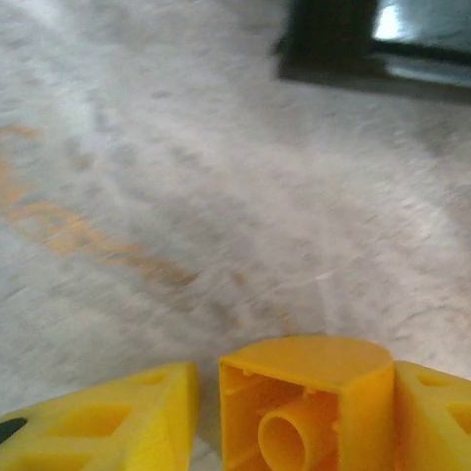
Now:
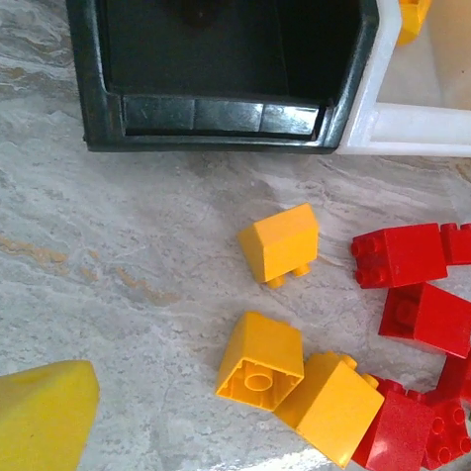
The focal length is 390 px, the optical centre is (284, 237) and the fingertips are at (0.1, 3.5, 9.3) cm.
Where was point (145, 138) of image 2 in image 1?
[400, 62]
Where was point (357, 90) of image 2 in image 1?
out of view
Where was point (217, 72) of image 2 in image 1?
out of view
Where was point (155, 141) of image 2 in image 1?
[409, 74]
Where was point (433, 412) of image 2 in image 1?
out of view
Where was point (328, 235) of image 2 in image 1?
out of view
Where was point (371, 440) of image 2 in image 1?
out of view
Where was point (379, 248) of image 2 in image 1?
out of view
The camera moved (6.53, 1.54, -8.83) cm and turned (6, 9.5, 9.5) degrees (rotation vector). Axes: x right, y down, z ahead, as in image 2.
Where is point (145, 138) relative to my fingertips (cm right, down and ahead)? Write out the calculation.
Match in image 1: (400, 62)
Lens distortion: small
Corrected for the turn = (400, 62) rotated by (-6, -9.5, -9.5) degrees = (305, 103)
Parallax in x = 305 - 145 = 160 px
Pixels from centre = 305 - 284 = 21 px
Depth = (focal length * move right - pixels from centre * move ahead) / parallax = (390 * 6.53 - 21 * (-8.83)) / 160 = (2546.7 - (-185.43)) / 160 = 2732.13 / 160 = 17.1 cm
Right of the camera = (x - centre x) * depth / focal length = (145 - 284) * 17.1 / 390 = -6.1 cm
Down from the camera = (y - centre y) * depth / focal length = (138 - 237) * 17.1 / 390 = -4.3 cm
Offset = (right, down, depth) - fingertips = (-6.1, -4.3, 17.1) - (0.1, 3.5, 9.3) = (-6.2, -7.8, 7.8) cm
Between the fingers? no
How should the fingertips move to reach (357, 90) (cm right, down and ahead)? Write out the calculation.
Match in image 1: out of view, so can't triangulate
Estimated depth ≈ 18.5 cm
Right of the camera = (x - centre x) * depth / focal length = (357 - 284) * 18.5 / 390 = 3.5 cm
Down from the camera = (y - centre y) * depth / focal length = (90 - 237) * 18.5 / 390 = -7.0 cm
Offset = (right, down, depth) - fingertips = (3.5, -7.0, 18.5) - (0.1, 3.5, 9.3) = (3.4, -10.5, 9.2) cm
Between the fingers? no
